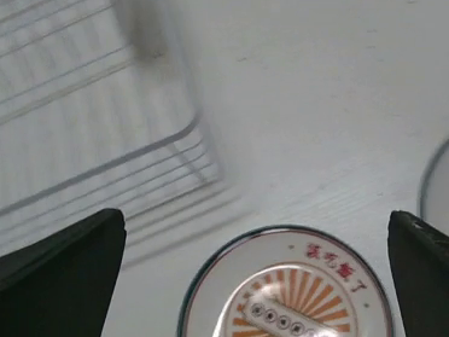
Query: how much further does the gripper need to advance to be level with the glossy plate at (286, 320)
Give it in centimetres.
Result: 7.4 cm.
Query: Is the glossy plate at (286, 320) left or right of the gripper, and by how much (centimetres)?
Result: Right 1.8 cm.
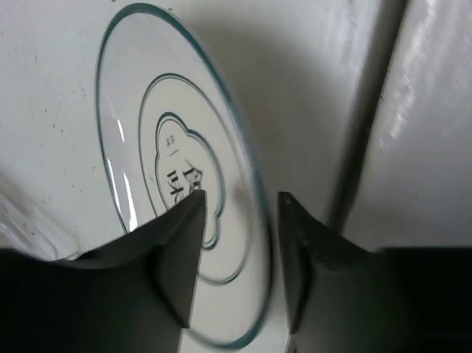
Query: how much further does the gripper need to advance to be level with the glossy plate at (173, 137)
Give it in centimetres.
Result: 6.6 cm.
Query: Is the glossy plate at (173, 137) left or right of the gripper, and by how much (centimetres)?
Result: Left 4.8 cm.
